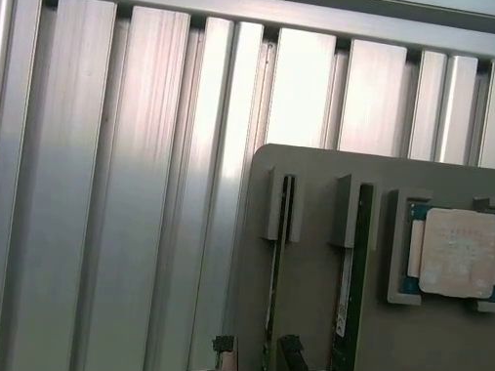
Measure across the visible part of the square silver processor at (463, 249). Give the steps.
Real size ≈ 4.3 cm
Opposite edges: (457, 297), (468, 211)
Size in pixels = √((468 - 457)² + (297 - 211)²) = 87 px
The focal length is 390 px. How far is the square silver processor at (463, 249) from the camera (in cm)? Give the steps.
Depth = focal length × real size / size in pixels = 390 × 4.3 / 87 = 19.3 cm
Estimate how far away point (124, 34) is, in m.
0.208
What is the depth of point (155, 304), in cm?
20.7
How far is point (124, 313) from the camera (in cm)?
20.6
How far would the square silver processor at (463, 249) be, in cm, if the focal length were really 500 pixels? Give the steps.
Depth = focal length × real size / size in pixels = 500 × 4.3 / 87 = 24.7 cm
